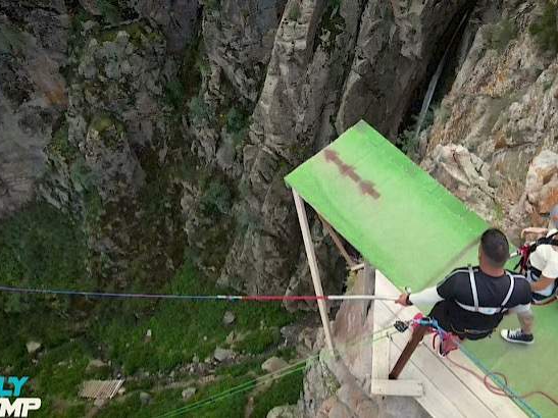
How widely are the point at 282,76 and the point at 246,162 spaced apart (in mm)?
4474

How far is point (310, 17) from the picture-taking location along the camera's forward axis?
16.7m

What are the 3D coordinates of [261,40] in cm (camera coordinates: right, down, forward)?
(-72, -719, 1953)

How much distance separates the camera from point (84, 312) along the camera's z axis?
24.4 metres

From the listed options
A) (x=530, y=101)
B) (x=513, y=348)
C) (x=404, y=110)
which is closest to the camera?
(x=513, y=348)

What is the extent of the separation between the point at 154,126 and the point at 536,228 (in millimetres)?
20512

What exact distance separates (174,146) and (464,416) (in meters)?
20.8

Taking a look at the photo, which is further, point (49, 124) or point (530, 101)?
point (49, 124)

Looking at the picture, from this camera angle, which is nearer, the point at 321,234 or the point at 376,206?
the point at 376,206

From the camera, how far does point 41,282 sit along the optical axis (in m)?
24.8

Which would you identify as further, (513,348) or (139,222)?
(139,222)

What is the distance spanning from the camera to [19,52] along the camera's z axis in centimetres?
2197

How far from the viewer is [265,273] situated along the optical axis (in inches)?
858

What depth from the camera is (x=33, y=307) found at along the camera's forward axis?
24.6m

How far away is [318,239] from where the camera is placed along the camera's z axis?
1913 cm

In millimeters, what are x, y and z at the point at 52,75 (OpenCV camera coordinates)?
(-10687, -6311, 22418)

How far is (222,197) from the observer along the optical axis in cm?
2240

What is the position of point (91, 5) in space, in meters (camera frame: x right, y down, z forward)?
(-8.33, -9.08, 20.97)

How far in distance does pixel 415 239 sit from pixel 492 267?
2021 mm

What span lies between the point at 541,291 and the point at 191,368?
754 inches

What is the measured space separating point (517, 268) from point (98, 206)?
2162cm

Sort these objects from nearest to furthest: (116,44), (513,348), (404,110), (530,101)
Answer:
(513,348)
(530,101)
(404,110)
(116,44)

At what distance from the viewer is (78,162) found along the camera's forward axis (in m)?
23.0
